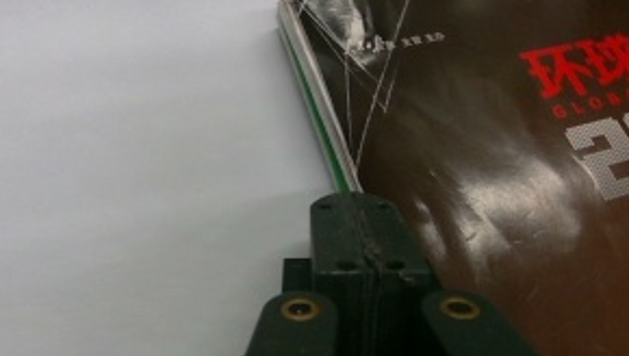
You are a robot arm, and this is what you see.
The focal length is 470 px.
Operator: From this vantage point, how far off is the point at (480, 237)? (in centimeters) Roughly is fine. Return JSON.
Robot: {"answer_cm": 10}
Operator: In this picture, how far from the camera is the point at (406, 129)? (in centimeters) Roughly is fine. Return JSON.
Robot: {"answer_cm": 11}
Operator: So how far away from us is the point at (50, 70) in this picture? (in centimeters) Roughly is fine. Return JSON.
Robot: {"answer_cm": 13}
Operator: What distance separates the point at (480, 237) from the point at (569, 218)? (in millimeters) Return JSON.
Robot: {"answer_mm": 22}
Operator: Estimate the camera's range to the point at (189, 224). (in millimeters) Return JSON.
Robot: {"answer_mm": 110}
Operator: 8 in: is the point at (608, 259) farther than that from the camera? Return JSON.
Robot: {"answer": false}
